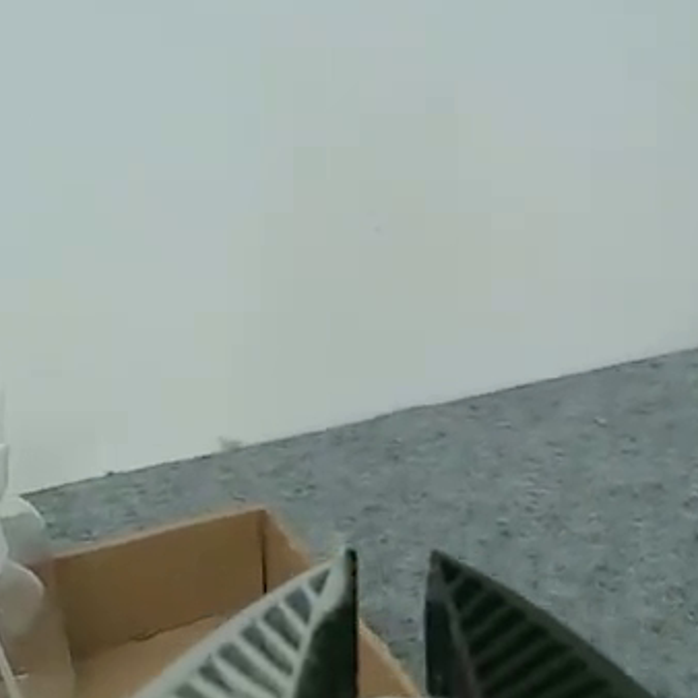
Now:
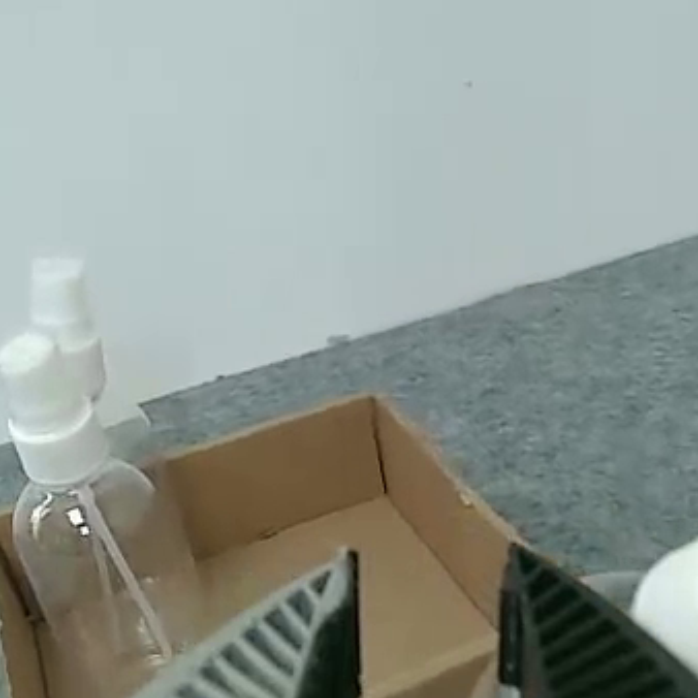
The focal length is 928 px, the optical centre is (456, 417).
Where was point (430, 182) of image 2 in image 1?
[333, 306]
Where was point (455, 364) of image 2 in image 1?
[342, 479]
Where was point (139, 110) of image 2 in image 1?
[60, 217]
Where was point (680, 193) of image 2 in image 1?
[561, 334]
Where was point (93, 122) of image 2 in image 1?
[14, 225]
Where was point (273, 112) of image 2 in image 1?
[190, 230]
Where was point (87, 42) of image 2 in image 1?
[18, 152]
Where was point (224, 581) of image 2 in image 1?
[96, 682]
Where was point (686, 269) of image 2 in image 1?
[562, 406]
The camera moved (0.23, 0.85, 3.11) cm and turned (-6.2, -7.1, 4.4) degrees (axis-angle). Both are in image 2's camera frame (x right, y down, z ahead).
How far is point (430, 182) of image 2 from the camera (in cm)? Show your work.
Same point in image 1: (333, 306)
Lens distortion: small
Without the rotation = (333, 306) rotated by (6.2, 7.1, -4.4) degrees = (435, 209)
Parallax in y = 209 − 182 = 27 px
Pixels from centre = 209 − 417 = -208 px
Depth = (focal length × move down − pixels from centre × move ahead) / parallax = (928 × 0.85 − (-208) × 3.11) / 27 = (788.8 − (-646.88)) / 27 = 1435.68 / 27 = 53.2 cm
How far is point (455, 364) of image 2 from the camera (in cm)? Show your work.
Same point in image 1: (342, 479)
Lens distortion: small
Without the rotation = (342, 479) rotated by (6.2, 7.1, -4.4) degrees = (459, 382)
Parallax in y = 382 − 364 = 18 px
Pixels from centre = 382 − 417 = -35 px
Depth = (focal length × move down − pixels from centre × move ahead) / parallax = (928 × 0.85 − (-35) × 3.11) / 18 = (788.8 − (-108.85)) / 18 = 897.65 / 18 = 49.9 cm
